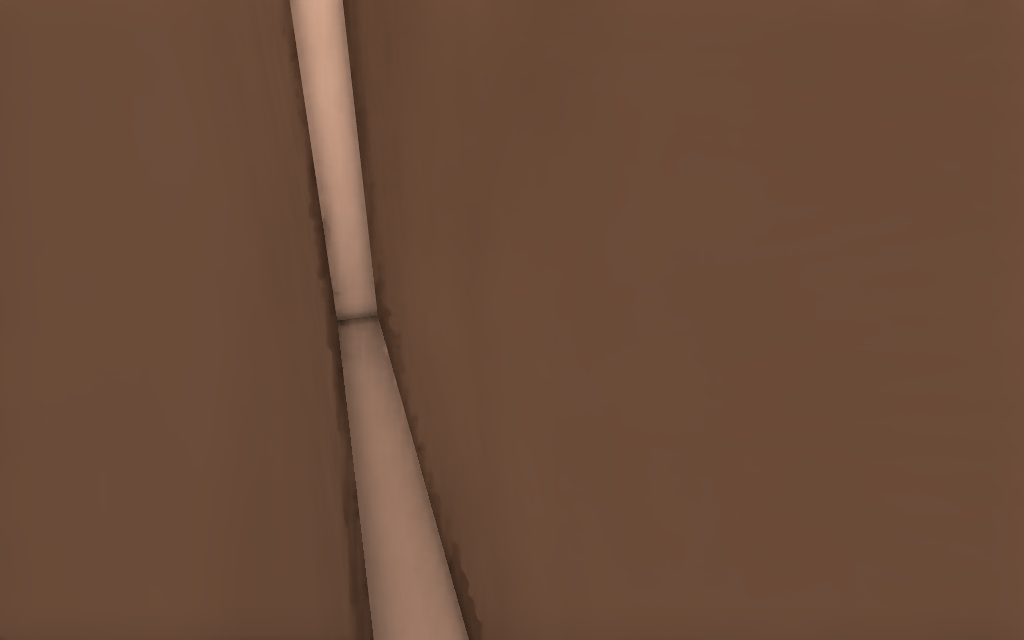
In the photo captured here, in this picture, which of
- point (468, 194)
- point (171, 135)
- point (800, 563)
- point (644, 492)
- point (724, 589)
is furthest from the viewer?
point (468, 194)

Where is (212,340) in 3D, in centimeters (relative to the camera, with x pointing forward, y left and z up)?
(6.8, 3.9, -0.3)

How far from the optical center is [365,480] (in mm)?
816

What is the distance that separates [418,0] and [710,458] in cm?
39.1

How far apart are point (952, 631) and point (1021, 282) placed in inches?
2.19

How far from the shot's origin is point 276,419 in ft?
0.369

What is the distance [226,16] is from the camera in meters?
0.124

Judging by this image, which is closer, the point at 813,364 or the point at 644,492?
the point at 813,364

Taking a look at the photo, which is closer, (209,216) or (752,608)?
(209,216)

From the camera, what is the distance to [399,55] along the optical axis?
0.503 meters

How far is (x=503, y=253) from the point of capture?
277 millimetres

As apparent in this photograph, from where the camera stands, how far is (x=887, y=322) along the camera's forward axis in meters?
0.086

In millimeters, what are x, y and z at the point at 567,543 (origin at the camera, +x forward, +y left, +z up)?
(244, -26, -103)

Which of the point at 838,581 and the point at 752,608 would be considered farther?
the point at 752,608

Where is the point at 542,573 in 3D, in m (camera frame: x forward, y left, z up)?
(0.289, -0.017, -0.138)

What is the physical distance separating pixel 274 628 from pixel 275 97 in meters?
0.239

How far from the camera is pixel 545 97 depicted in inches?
7.92

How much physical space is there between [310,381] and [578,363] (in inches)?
4.32

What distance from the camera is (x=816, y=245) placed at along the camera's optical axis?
0.318 feet

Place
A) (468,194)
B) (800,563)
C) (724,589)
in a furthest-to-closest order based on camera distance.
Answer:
(468,194) → (724,589) → (800,563)

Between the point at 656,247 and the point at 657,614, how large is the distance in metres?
0.119

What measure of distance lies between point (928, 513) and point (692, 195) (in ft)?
0.257

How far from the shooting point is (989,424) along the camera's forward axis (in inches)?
2.93
